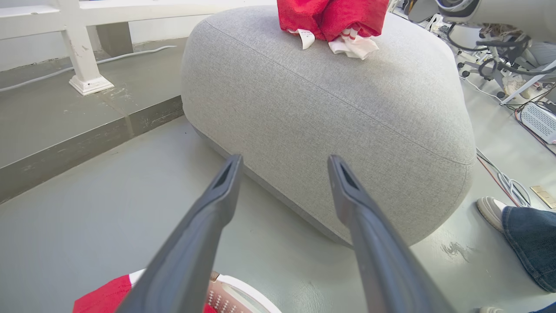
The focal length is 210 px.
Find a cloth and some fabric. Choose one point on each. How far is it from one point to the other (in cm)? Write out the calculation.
Cloth: pixel (329, 18), depth ~ 32.5 cm
Fabric: pixel (290, 104), depth ~ 31.9 cm
Difference in the image plane ~ 15.0 cm
Depth difference = 32.5 - 31.9 = 0.6 cm
Distance = sqrt(difference in the image plane**2 + depth difference**2) = sqrt(15.0**2 + 0.6**2) = 15.0 cm
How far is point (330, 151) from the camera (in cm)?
31.2
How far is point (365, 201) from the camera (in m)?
0.080
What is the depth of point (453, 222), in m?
0.643
